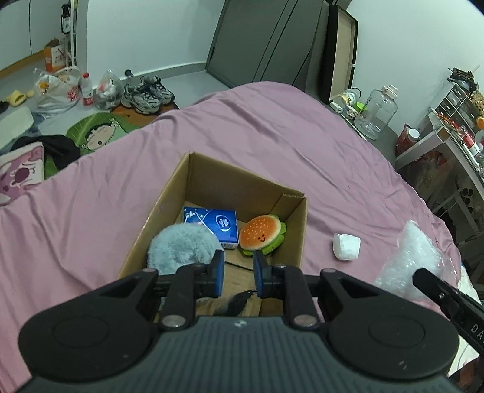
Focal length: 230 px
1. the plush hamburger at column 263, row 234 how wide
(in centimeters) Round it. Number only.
6
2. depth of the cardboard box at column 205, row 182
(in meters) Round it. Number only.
0.28
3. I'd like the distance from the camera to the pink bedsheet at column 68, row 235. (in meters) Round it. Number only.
0.23
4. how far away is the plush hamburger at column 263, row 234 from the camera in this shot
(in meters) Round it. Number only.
0.27
